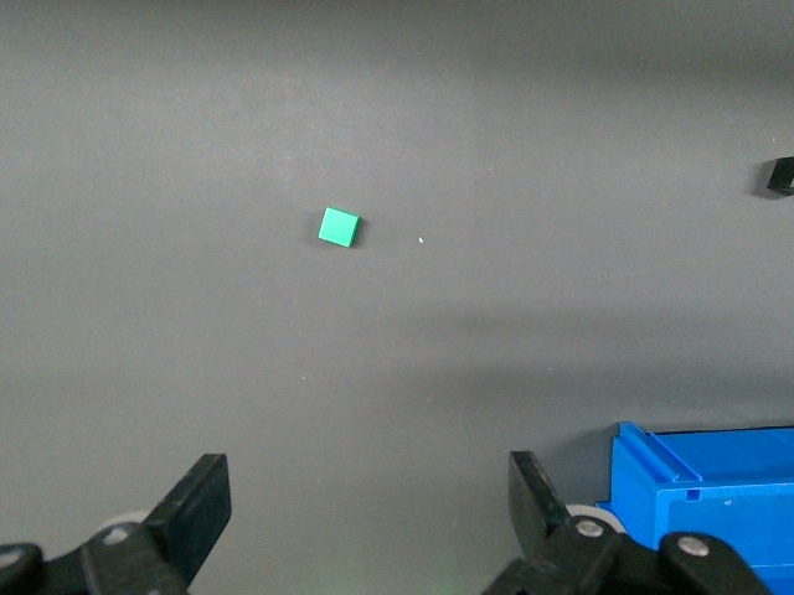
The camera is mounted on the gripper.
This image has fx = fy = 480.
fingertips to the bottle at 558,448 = Not visible.
